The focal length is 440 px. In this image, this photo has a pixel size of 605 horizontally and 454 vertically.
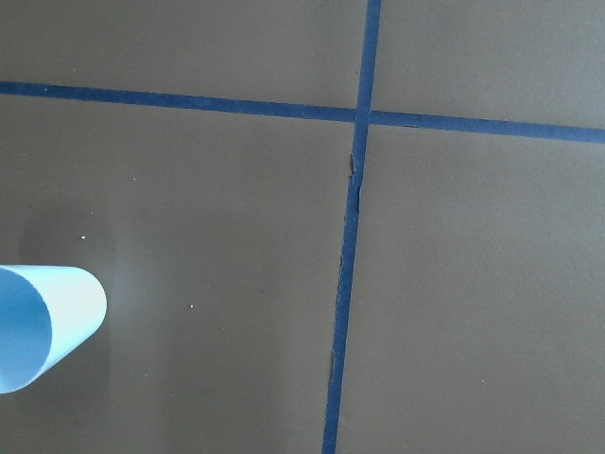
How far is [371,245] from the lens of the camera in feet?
1.072

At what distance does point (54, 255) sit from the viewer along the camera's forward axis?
34.0 centimetres

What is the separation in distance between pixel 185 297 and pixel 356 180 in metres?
0.158

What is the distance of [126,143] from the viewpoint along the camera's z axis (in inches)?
13.17

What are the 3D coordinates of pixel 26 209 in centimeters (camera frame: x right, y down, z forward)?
(-21.6, -1.3, 34.0)

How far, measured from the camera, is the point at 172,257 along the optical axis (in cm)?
33.5

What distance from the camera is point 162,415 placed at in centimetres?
33.9

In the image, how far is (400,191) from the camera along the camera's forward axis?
1.064ft

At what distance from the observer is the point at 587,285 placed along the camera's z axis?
1.046 feet

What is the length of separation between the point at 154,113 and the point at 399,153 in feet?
0.614

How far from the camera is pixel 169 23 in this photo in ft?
1.082

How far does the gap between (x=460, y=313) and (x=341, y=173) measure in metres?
0.136

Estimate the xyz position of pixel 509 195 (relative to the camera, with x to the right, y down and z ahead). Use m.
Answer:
(0.150, -0.022, 0.320)

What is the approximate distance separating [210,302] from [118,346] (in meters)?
0.081

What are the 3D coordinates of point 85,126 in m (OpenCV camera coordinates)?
(-0.168, -0.076, 0.336)

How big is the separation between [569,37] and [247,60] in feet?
0.771

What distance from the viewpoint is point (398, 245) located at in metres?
0.325

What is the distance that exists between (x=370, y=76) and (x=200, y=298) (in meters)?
0.210
